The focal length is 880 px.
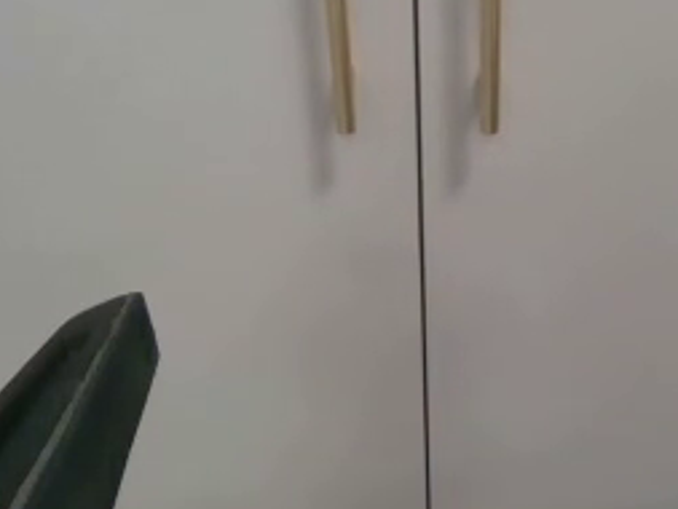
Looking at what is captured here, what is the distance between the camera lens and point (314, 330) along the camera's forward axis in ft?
1.887

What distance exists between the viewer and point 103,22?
49.4 cm

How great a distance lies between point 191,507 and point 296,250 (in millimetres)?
240

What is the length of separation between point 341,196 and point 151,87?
0.121m

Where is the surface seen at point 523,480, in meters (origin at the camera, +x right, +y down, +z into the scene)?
(0.136, 0.166, 0.622)

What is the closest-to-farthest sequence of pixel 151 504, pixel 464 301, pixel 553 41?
pixel 553 41, pixel 464 301, pixel 151 504

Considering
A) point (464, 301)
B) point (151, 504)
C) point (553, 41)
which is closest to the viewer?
point (553, 41)

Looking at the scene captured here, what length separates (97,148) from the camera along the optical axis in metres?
0.529

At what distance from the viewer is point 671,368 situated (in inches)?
22.09

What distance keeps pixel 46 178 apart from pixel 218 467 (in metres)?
0.237

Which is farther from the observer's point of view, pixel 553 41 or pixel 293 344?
pixel 293 344

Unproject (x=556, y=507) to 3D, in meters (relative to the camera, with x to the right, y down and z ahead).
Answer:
(0.163, 0.189, 0.631)

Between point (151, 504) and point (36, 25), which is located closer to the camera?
point (36, 25)

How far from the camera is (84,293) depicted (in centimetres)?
57.8

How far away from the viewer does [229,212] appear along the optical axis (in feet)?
1.772

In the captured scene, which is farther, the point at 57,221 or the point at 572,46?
the point at 57,221

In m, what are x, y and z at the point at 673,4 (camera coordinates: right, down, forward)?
(0.174, -0.129, 0.455)

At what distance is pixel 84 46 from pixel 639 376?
0.392 m

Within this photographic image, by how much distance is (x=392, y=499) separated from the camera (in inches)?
25.30

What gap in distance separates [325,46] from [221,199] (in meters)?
0.112

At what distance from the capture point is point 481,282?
546 millimetres

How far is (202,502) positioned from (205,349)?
0.143 metres

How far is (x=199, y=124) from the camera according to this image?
1.693 ft
